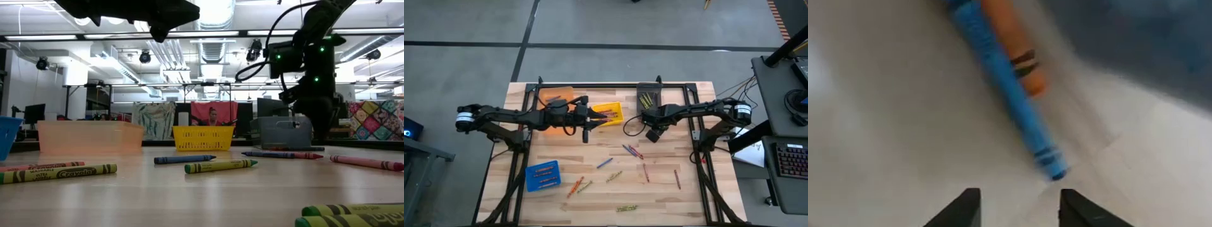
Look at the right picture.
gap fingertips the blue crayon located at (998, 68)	4.6 cm.
